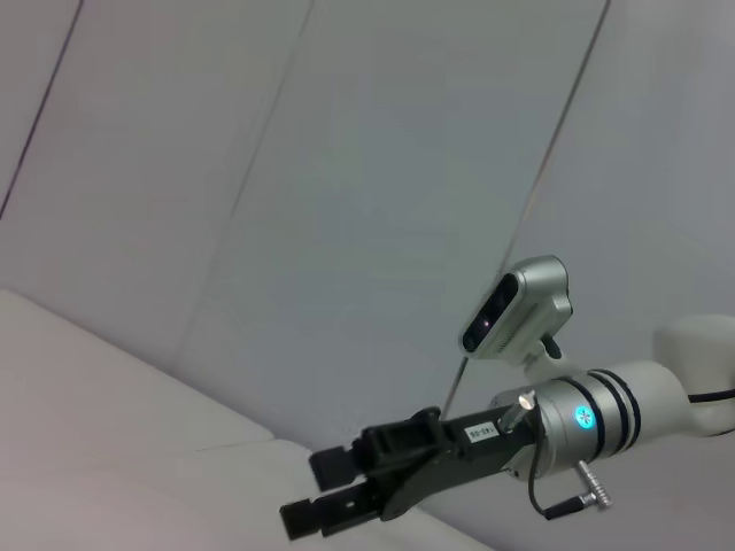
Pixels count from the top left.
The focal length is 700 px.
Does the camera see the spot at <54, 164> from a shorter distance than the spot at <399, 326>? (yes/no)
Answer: no
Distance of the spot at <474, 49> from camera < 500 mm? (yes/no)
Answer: no
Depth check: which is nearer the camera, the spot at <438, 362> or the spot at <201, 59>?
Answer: For the spot at <438, 362> versus the spot at <201, 59>, closer to the camera is the spot at <438, 362>.
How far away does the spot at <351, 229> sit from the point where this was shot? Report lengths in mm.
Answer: Measured from the camera, the spot at <351, 229> is 910 mm away.
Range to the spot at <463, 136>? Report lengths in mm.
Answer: From the lens, the spot at <463, 136> is about 866 mm away.
